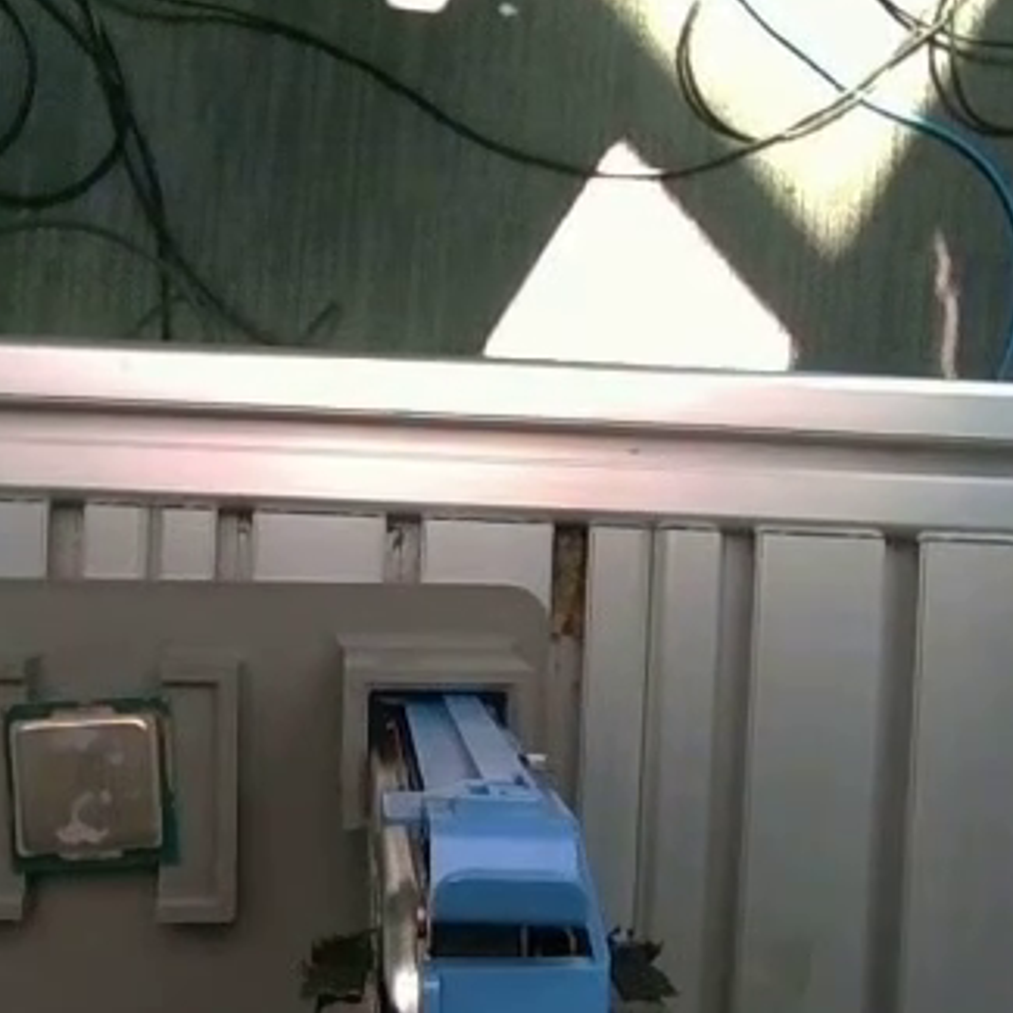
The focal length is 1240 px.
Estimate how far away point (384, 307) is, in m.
1.112
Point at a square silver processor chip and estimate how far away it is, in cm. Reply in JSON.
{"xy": [91, 796], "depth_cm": 27.0}
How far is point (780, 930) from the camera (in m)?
0.293
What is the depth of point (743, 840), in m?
0.292
